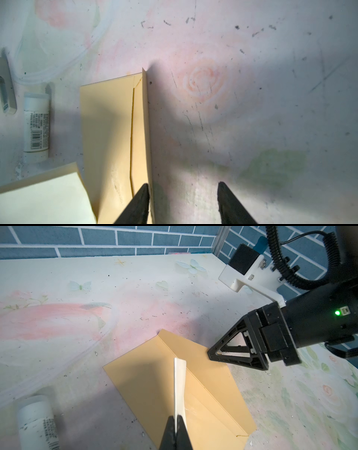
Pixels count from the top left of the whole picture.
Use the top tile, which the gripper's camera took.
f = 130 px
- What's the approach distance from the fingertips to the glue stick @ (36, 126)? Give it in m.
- ~0.100 m
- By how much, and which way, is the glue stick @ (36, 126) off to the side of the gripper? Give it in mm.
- 212 mm to the left
